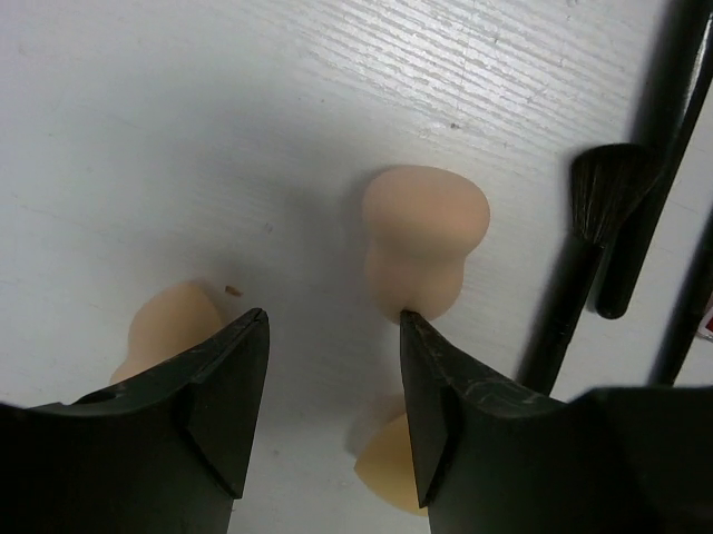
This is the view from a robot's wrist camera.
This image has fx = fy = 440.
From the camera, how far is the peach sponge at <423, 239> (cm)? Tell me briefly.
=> The peach sponge at <423, 239> lies at roughly 12.5 centimeters from the camera.
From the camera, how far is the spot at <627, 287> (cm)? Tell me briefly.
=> The spot at <627, 287> lies at roughly 15.7 centimeters from the camera.
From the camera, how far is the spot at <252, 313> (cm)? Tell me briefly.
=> The spot at <252, 313> lies at roughly 14.0 centimeters from the camera.
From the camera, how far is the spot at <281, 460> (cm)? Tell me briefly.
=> The spot at <281, 460> lies at roughly 19.8 centimeters from the camera.
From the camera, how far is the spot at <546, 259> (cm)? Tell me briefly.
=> The spot at <546, 259> lies at roughly 16.2 centimeters from the camera.
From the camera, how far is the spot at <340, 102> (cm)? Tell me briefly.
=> The spot at <340, 102> lies at roughly 14.6 centimeters from the camera.
